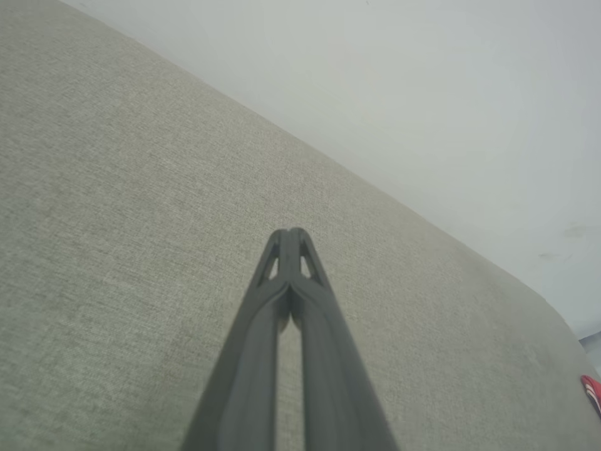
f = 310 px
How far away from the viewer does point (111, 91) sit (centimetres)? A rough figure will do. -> I'd say 26 cm.
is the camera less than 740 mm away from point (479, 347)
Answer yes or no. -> yes
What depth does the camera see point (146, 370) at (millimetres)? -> Estimated at 151 mm.
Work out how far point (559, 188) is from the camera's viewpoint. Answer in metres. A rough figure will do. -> I'd estimate 0.64 m.
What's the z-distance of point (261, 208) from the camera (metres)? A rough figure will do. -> Close to 0.27 m.
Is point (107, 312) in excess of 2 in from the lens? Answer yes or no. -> yes
